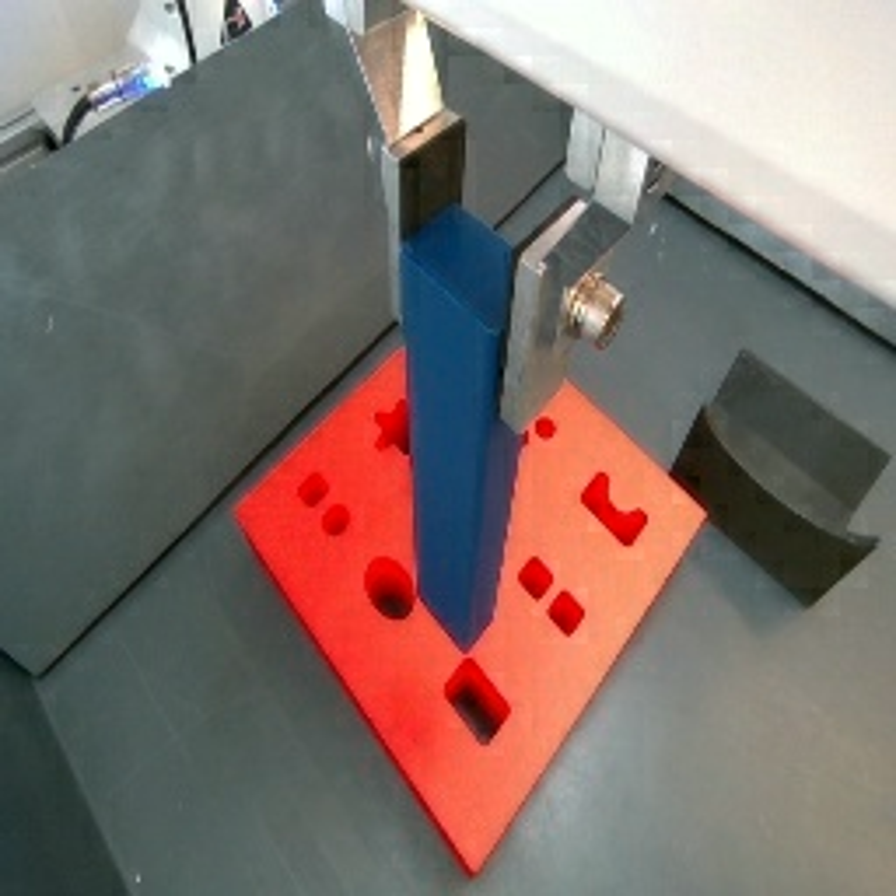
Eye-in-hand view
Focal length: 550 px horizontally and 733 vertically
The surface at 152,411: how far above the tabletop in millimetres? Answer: Its height is 58 mm.
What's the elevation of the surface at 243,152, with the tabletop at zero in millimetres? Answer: Its height is 120 mm.
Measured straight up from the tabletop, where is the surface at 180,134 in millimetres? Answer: It's 141 mm up.
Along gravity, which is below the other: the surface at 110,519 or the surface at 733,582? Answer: The surface at 733,582 is lower.
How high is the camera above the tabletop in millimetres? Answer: It's 374 mm up.
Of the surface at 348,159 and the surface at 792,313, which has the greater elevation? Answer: It's the surface at 348,159.
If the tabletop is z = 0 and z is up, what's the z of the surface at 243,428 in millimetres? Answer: Its height is 22 mm.
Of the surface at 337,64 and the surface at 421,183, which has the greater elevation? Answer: It's the surface at 421,183.
